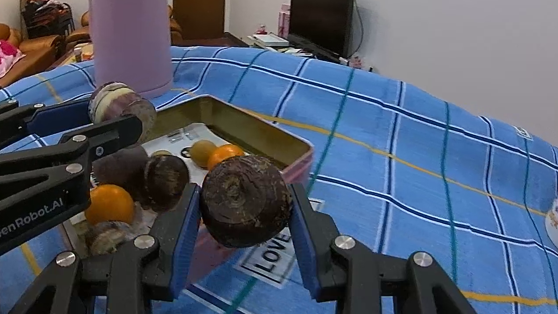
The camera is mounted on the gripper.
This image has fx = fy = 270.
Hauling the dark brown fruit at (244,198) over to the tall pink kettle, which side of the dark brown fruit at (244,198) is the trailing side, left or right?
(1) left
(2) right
2
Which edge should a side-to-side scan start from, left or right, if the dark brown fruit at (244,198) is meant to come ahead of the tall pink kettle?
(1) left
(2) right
2
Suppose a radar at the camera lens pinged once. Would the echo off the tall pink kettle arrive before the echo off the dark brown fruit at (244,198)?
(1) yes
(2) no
2
